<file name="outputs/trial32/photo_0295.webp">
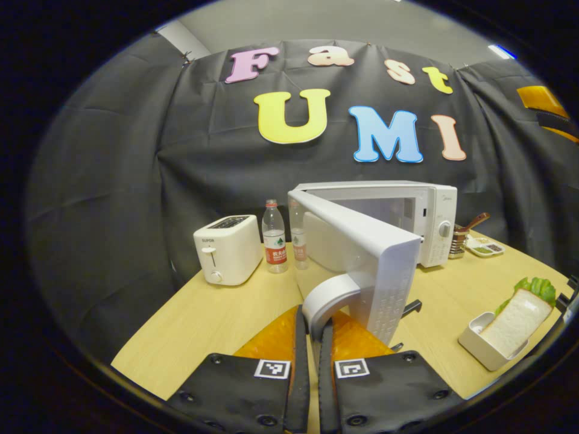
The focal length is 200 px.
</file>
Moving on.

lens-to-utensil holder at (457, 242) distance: 0.454 metres
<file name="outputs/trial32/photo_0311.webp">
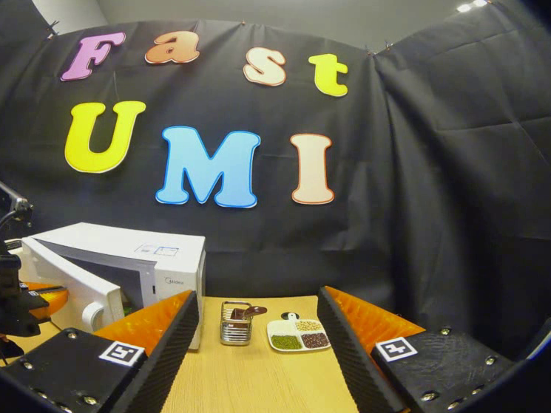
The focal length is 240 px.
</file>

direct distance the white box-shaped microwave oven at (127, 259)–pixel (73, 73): 0.955 metres
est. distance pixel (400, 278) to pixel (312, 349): 0.536 metres
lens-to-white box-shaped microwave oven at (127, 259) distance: 0.361 metres
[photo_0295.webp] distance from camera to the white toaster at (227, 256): 0.473 metres
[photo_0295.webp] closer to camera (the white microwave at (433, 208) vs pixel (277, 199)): the white microwave at (433, 208)
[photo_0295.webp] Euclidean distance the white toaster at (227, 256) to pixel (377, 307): 0.436 metres
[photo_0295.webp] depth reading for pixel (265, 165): 0.785 metres
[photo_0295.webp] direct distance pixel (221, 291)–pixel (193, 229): 0.489 metres
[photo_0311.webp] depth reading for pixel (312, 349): 0.429 metres
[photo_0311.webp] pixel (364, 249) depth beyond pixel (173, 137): 0.142 metres
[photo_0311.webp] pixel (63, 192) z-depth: 0.599 metres
